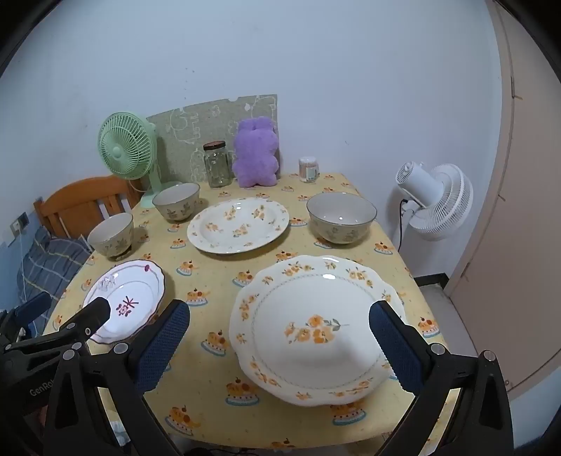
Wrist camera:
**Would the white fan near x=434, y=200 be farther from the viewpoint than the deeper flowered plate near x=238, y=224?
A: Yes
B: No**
A

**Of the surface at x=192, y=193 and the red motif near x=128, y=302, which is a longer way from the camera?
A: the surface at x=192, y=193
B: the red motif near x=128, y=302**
A

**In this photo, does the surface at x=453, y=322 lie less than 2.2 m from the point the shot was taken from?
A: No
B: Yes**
B

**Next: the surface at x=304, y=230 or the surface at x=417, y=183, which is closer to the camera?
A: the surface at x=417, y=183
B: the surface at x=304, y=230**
B

